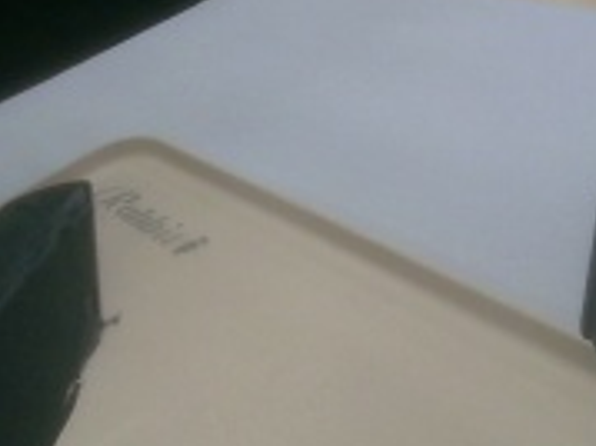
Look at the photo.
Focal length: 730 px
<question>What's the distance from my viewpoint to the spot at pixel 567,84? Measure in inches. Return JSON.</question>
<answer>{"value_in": 17.5}</answer>
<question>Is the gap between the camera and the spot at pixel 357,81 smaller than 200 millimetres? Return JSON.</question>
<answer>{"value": false}</answer>
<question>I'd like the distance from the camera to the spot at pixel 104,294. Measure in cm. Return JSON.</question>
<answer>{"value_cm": 36.8}</answer>
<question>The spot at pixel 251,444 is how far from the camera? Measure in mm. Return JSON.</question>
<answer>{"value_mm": 282}</answer>
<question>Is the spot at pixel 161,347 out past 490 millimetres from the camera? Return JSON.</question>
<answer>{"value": false}</answer>
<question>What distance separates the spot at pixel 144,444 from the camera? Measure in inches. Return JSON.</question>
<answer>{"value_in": 11.5}</answer>
